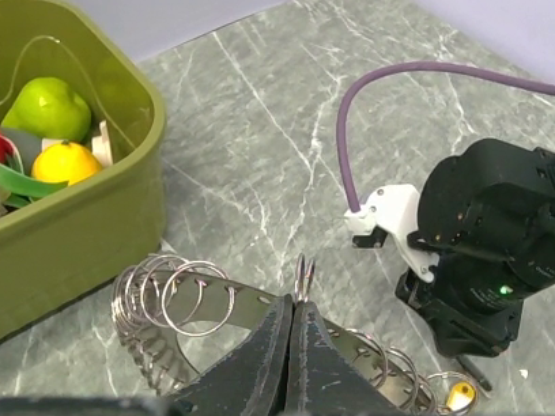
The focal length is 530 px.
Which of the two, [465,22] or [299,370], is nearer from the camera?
[299,370]

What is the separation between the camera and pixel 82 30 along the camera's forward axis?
541mm

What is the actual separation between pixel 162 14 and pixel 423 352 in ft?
1.854

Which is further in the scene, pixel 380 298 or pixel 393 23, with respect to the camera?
pixel 393 23

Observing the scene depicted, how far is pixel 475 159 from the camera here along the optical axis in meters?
0.297

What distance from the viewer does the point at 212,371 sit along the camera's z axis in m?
0.092

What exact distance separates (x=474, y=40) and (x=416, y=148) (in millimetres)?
290

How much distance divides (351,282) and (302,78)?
0.340 m

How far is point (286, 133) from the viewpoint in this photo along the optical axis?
693mm

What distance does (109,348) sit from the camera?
49.9cm

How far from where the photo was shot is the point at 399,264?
569mm

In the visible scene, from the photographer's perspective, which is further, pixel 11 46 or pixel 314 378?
pixel 11 46

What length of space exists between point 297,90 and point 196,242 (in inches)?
11.28

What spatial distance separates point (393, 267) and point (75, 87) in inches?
15.74

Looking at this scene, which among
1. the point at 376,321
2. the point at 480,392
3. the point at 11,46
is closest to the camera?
the point at 480,392

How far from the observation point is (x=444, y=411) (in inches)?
18.15

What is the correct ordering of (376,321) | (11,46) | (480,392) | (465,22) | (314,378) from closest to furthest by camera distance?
1. (314,378)
2. (480,392)
3. (376,321)
4. (11,46)
5. (465,22)

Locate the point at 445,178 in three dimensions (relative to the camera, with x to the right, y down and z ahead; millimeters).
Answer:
(102, -18, 318)

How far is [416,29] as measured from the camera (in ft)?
2.830

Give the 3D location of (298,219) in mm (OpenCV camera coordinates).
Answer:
(25, 14, 605)

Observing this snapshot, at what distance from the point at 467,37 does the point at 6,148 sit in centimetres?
69.2

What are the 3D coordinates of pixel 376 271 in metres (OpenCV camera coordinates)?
(0.106, 0.068, 0.562)

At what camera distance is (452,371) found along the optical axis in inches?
19.30
